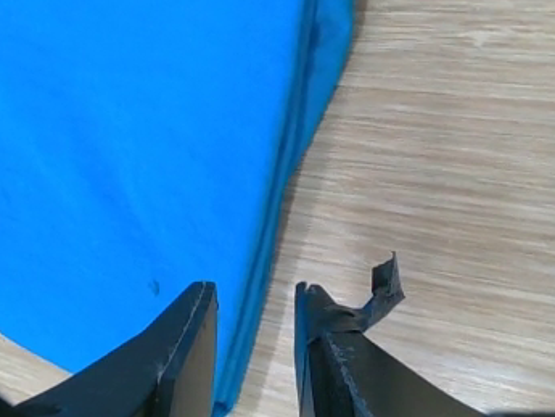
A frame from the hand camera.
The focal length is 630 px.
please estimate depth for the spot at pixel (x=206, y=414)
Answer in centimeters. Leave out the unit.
12.3
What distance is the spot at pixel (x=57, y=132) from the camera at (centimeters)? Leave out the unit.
27.4
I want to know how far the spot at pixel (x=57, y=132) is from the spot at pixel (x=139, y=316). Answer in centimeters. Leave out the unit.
8.9
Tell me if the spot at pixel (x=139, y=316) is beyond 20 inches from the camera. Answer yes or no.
No
